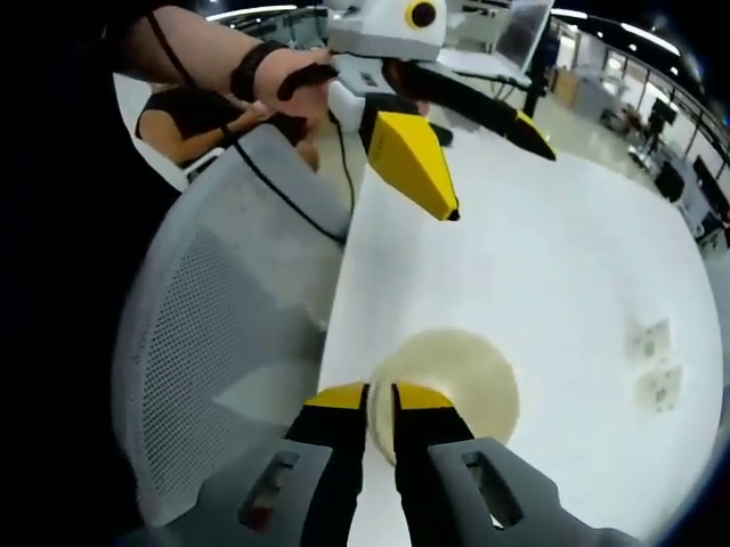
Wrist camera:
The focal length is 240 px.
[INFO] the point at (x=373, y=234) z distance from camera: 0.304 m
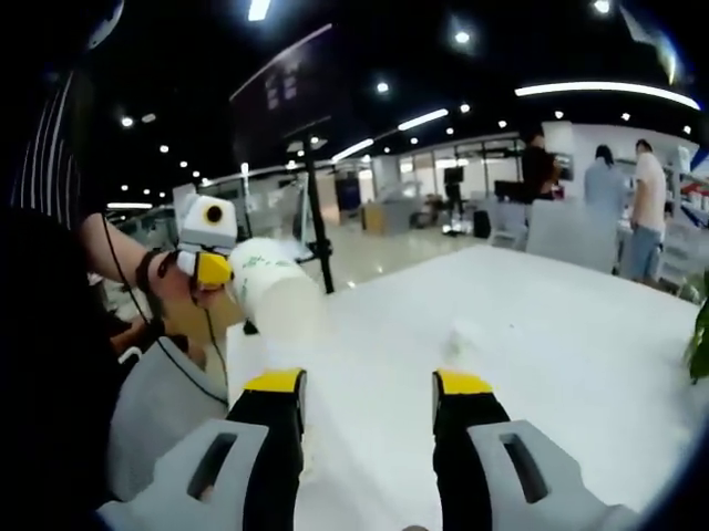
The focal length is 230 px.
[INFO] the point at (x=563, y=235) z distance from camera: 0.774 m
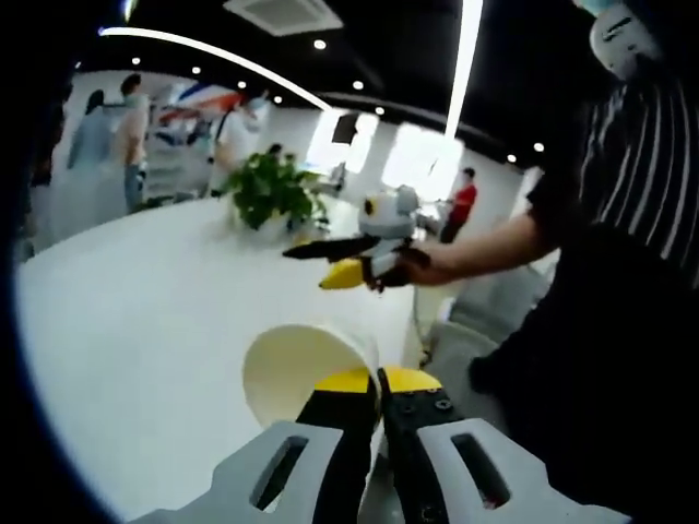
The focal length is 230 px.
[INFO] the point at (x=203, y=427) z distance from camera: 0.202 m
